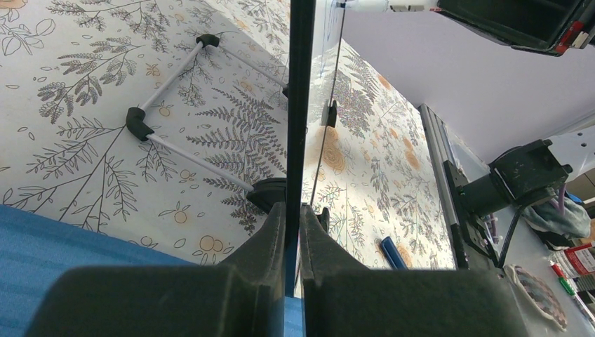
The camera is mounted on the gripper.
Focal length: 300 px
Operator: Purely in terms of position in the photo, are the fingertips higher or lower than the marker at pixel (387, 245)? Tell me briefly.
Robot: In the photo, the fingertips appear higher than the marker at pixel (387, 245).
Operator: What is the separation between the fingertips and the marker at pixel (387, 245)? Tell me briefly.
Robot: Distance is 21.8 centimetres.
